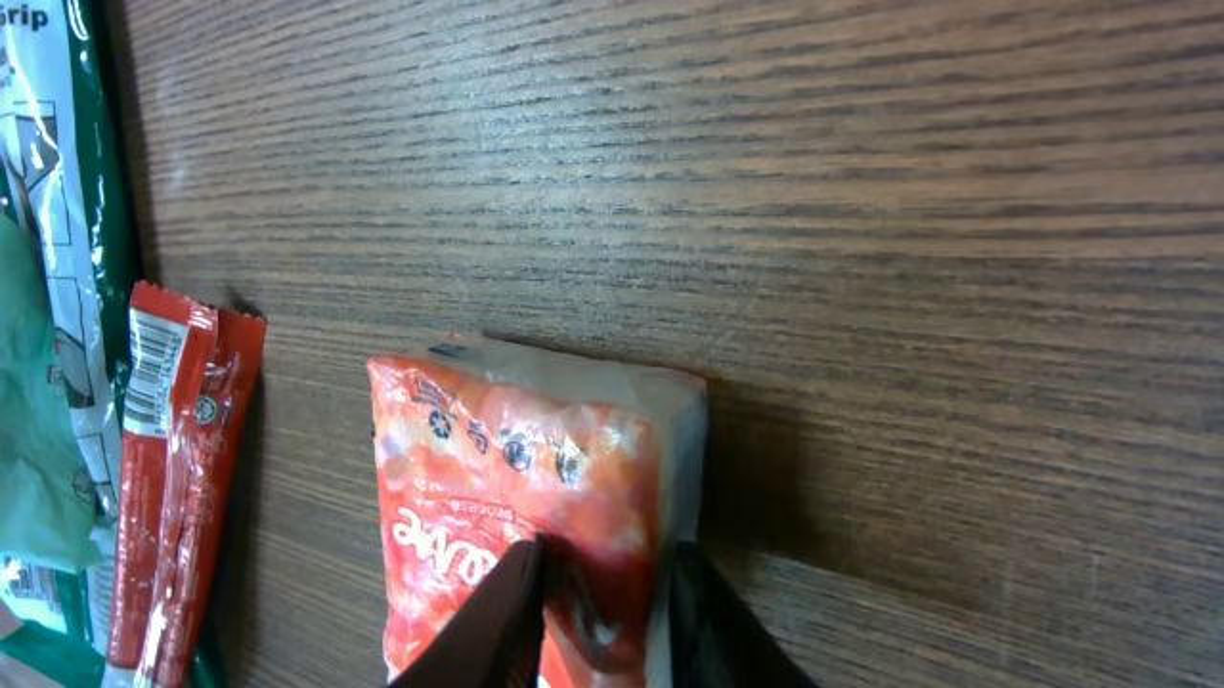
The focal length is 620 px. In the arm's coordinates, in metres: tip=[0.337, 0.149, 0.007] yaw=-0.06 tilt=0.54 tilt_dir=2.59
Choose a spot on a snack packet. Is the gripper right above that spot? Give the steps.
Snack packet: pixel (538, 440)
Where the gripper would land: (604, 570)
Offset right in the picture: about -0.007 m
Offset up in the picture: about 0.023 m
Picture right, in the arm's axes = (cos(yaw), sin(yaw)) = (cos(-0.06), sin(-0.06)) = (0.998, -0.060)
Picture up, in the arm's axes = (-sin(yaw), cos(yaw)) = (0.060, 0.998)
Move = offset right * picture right + offset up * picture up = -0.007 * (0.998, -0.060) + 0.023 * (0.060, 0.998) = (-0.006, 0.023) m
New position = tip + move = (0.337, 0.149) + (-0.006, 0.023) = (0.331, 0.172) m
Length of the move = sqrt((-0.006)^2 + 0.023^2) = 0.024 m
Lined up (within 0.02 m)? 0.024 >= 0.02, so no
